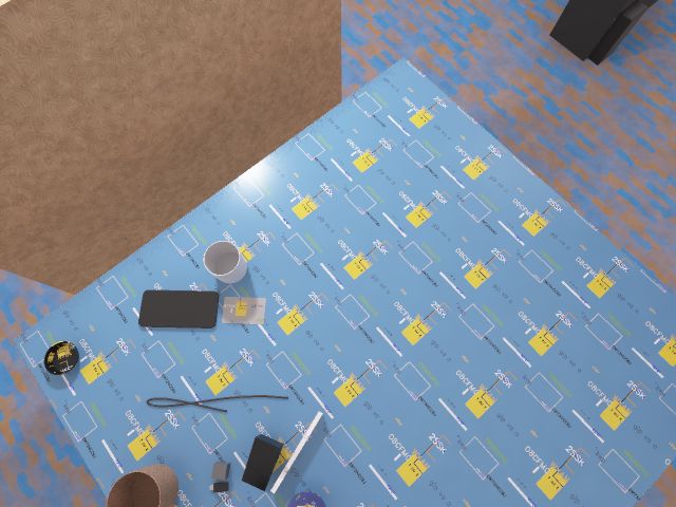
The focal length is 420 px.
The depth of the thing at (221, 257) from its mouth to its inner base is 66 mm.
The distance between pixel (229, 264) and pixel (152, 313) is 180 mm.
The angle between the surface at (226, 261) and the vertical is 89 deg.
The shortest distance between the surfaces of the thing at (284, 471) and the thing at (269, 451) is 11 mm.
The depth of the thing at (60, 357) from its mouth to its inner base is 15 mm.
